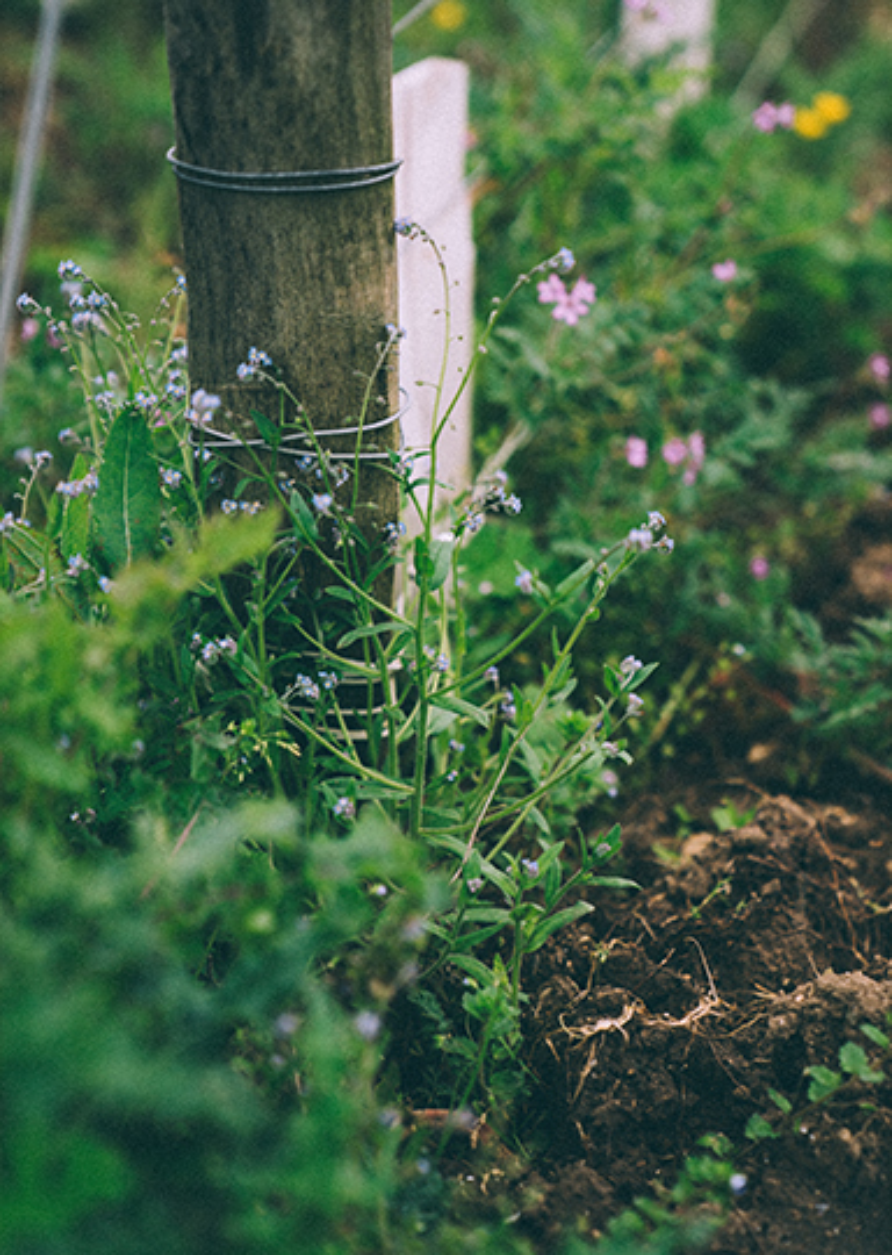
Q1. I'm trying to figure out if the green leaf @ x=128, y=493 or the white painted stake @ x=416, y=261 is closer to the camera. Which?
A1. The green leaf

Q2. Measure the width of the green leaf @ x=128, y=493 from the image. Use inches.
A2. 1.0 inches

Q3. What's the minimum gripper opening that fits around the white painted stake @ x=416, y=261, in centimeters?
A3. 4.4 centimeters

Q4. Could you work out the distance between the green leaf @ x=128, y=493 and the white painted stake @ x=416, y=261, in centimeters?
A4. 25.5 centimeters

